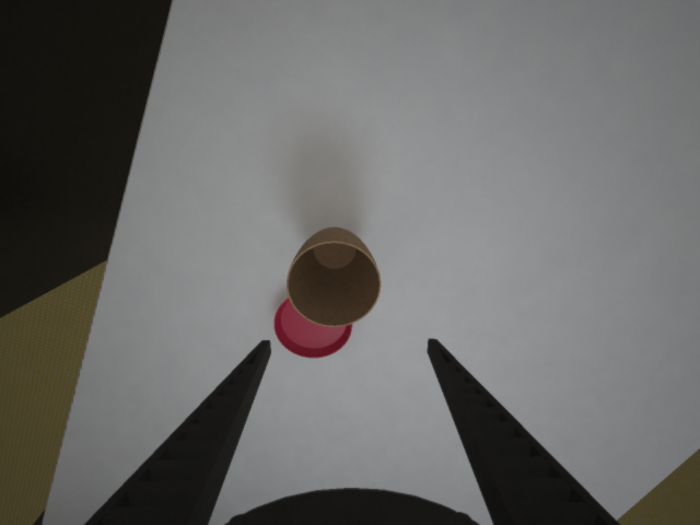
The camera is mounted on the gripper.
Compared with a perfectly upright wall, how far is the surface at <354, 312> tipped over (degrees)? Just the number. 2
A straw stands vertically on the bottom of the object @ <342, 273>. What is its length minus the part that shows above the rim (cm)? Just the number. 7.9
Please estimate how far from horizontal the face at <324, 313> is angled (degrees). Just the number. 87
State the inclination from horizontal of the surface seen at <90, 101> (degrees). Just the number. 90
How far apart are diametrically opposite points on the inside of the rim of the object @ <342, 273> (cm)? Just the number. 6.3
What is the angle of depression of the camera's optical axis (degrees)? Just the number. 69
